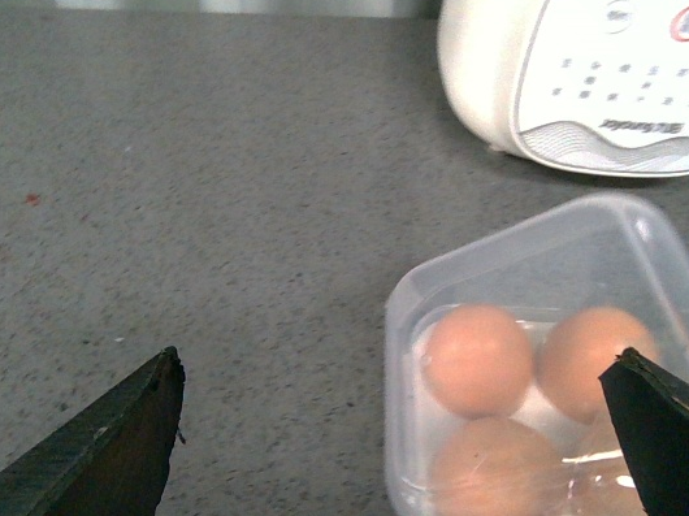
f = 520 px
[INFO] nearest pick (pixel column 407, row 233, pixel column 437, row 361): Pixel column 437, row 361
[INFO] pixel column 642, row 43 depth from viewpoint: 10 inches
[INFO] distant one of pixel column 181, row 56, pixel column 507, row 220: Pixel column 181, row 56
